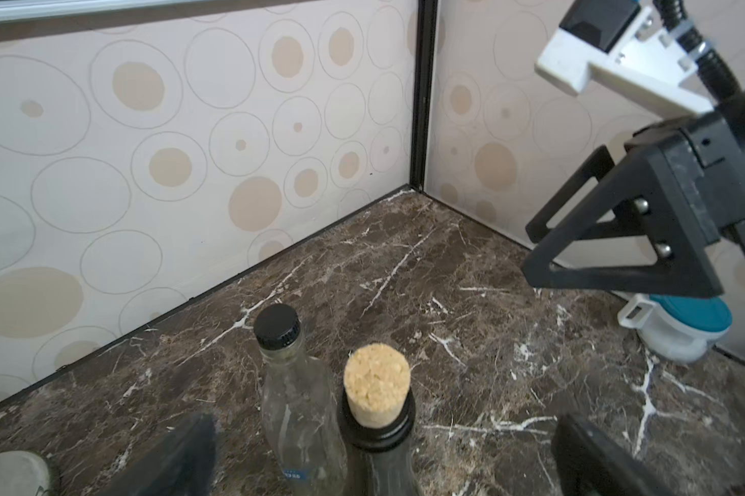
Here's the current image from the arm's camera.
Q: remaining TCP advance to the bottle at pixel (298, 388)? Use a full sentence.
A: The gripper's remaining advance to be level with the bottle at pixel (298, 388) is 11.4 cm.
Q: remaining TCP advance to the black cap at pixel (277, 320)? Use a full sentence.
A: The gripper's remaining advance to be level with the black cap at pixel (277, 320) is 11.6 cm.
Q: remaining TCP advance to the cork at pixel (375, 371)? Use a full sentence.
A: The gripper's remaining advance to be level with the cork at pixel (375, 371) is 2.0 cm.
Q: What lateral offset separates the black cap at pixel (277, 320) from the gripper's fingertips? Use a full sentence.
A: The lateral move that lines the hand up with the black cap at pixel (277, 320) is 7.0 cm to the left.
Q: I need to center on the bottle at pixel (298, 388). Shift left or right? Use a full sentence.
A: To center on the bottle at pixel (298, 388), the arm must translate left.
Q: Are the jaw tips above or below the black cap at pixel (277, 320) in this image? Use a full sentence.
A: In the image, the jaw tips are below the black cap at pixel (277, 320).
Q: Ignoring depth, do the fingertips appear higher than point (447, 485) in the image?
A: Yes.
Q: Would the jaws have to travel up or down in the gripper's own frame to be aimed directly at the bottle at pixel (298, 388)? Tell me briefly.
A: Move down.
